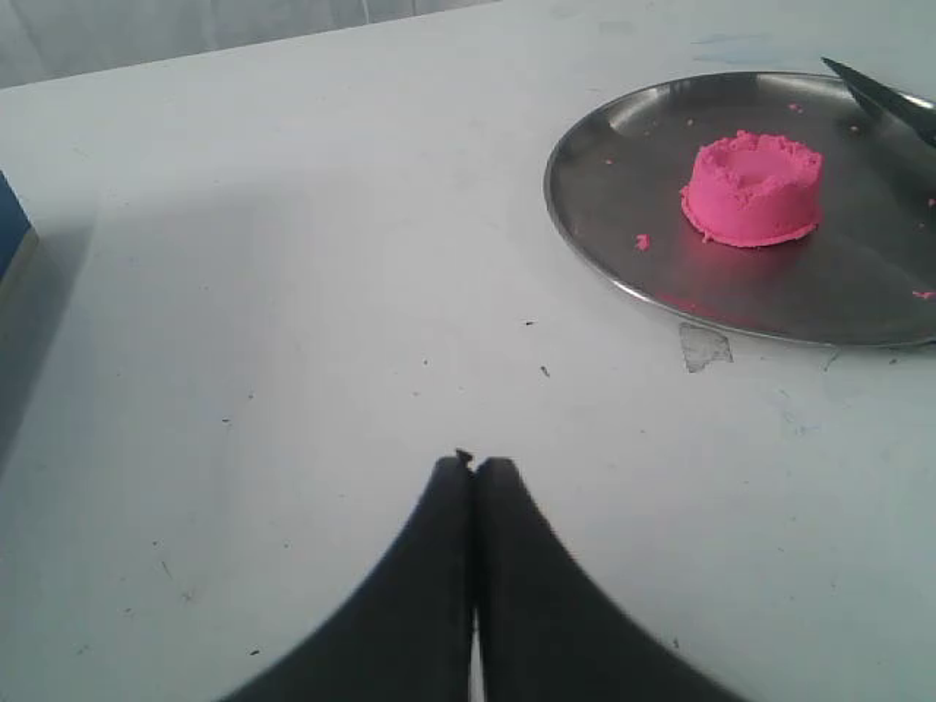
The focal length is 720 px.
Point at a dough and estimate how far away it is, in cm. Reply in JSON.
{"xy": [749, 189], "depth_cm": 36.0}
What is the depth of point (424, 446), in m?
0.293
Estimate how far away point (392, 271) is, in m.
0.387
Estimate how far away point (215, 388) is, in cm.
32.8
